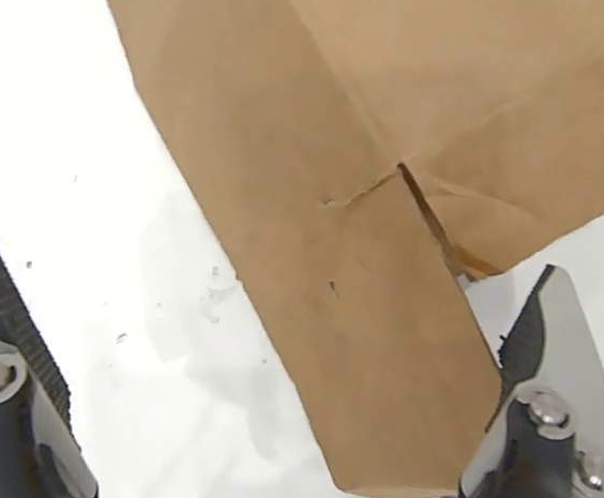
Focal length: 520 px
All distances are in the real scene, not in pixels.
The distance from the spot at pixel column 122, row 385 to the spot at pixel column 253, row 476 is 0.058 m.
The distance from the spot at pixel column 75, row 64 to the spot at pixel column 58, row 25 is 0.019 m.
The distance from the spot at pixel column 300, row 459 to the spot at pixel column 33, row 199 is 0.141 m.
